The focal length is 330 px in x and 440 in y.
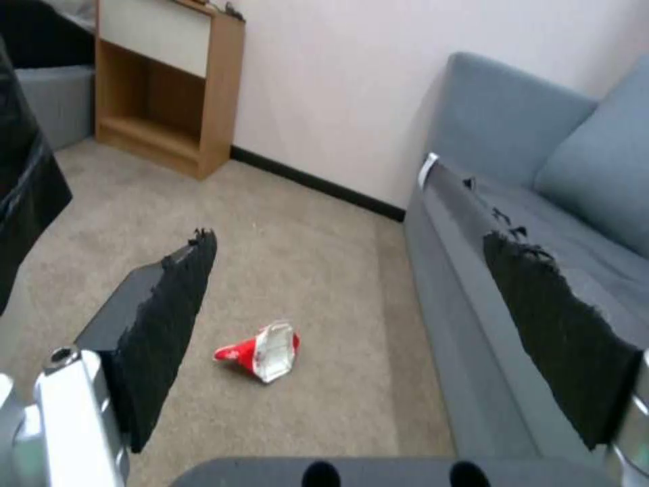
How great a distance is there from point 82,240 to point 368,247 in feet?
2.802

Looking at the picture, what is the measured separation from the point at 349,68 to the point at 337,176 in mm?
347

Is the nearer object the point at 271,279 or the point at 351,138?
the point at 271,279

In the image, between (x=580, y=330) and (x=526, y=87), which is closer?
(x=580, y=330)

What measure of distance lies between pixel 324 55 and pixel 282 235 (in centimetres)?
64.6

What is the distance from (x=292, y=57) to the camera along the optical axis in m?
1.373

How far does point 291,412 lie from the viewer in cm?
57.3

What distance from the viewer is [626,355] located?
0.234ft

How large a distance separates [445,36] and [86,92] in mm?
1339

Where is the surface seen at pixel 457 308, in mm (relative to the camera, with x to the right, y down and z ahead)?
(280, 102, 698)

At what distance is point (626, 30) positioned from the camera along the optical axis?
1232 millimetres

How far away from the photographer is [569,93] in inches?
46.31

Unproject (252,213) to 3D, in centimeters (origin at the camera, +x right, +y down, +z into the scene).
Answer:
(-25.1, -7.9, 112.9)

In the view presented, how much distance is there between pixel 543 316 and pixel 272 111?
57.10 inches

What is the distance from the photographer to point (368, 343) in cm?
78.3

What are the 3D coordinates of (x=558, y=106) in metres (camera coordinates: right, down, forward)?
(0.843, -0.374, 1.183)

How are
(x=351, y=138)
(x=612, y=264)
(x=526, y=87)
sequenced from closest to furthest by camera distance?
(x=612, y=264), (x=526, y=87), (x=351, y=138)

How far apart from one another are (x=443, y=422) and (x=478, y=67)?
99.1 cm

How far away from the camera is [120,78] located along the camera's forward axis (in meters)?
1.227

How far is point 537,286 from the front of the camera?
97mm

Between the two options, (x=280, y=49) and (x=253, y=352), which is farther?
(x=280, y=49)

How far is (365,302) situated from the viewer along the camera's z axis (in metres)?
0.920

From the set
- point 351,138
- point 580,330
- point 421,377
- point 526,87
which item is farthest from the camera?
point 351,138
